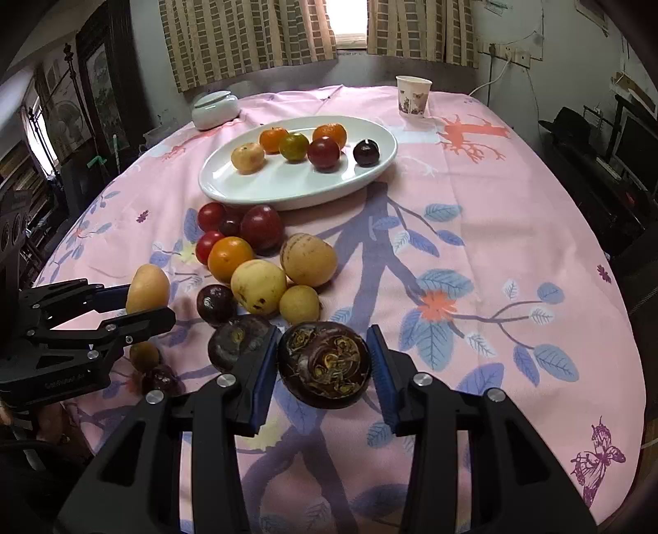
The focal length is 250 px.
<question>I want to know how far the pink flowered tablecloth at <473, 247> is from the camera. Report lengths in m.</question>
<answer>About 0.191m.</answer>
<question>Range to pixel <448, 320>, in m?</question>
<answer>Somewhere near 0.152m.</answer>
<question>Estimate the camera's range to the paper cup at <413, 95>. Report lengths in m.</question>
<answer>Depth: 0.380m.</answer>
